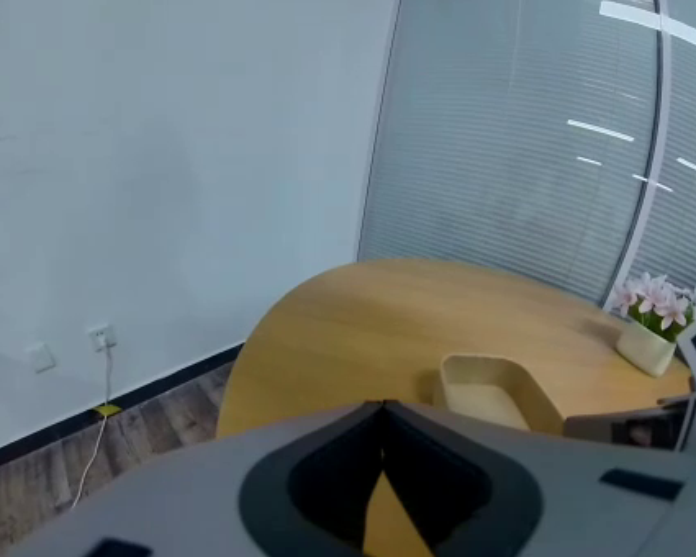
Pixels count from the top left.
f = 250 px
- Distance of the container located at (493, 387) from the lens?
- about 24.2cm
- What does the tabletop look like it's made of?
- Light wood or wood laminate
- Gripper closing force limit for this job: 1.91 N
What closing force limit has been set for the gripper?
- 1.91 N
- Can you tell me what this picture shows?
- A gripper's view of a rounded wooden table with a beige tray and a pot of pink flowers on it, beside a plain pale wall and a glass partition with blinds.
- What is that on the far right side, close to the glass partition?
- A white pot of pink flowers
